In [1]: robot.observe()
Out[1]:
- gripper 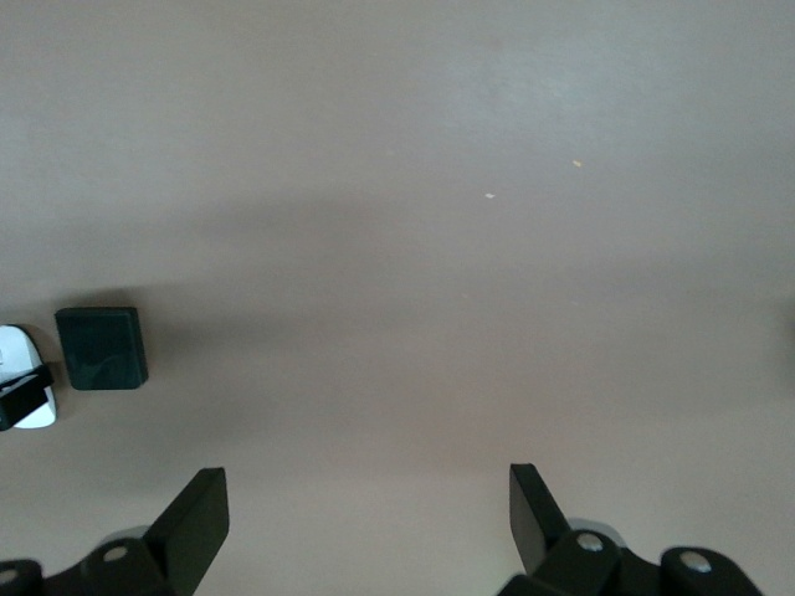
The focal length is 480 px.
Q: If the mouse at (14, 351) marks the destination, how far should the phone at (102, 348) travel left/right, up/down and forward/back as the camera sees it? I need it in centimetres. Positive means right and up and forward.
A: (-9, 0, 0)
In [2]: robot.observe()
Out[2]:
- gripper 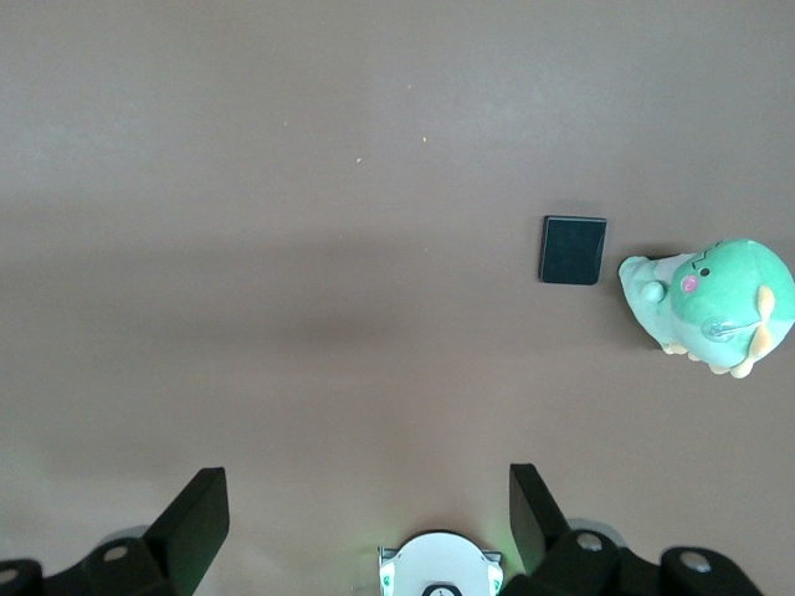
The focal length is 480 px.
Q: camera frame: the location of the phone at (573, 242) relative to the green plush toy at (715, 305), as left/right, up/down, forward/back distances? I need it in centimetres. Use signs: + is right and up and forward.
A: (-8, 7, 15)
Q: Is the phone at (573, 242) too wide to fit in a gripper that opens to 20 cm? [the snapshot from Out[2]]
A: No.
